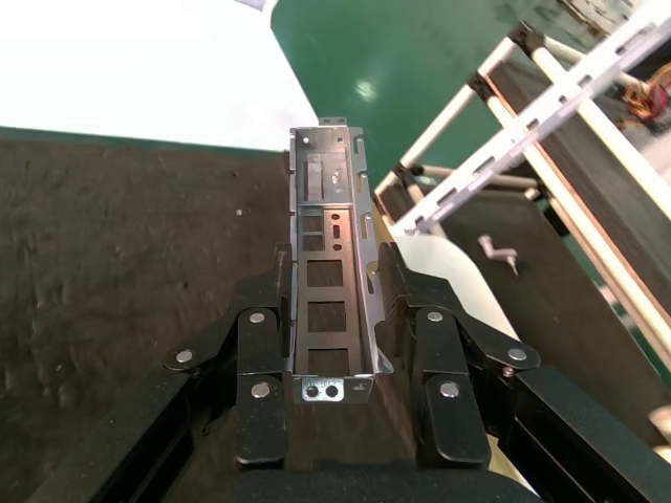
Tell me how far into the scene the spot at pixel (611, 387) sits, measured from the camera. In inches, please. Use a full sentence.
The depth of the spot at pixel (611, 387) is 44.1 in.
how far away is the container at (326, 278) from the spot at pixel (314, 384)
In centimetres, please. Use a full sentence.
The straight-line distance between the spot at pixel (314, 384) and the container at (326, 278) is 4.0 cm.
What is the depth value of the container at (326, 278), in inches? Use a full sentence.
The distance from the camera to the container at (326, 278) is 6.5 in.
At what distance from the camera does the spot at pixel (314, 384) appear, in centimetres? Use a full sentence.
Measured from the camera, the spot at pixel (314, 384) is 14.0 cm away.
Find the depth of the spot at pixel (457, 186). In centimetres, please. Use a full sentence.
The estimated depth of the spot at pixel (457, 186) from the camera is 45.2 cm.
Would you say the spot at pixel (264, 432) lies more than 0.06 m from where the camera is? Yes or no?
yes
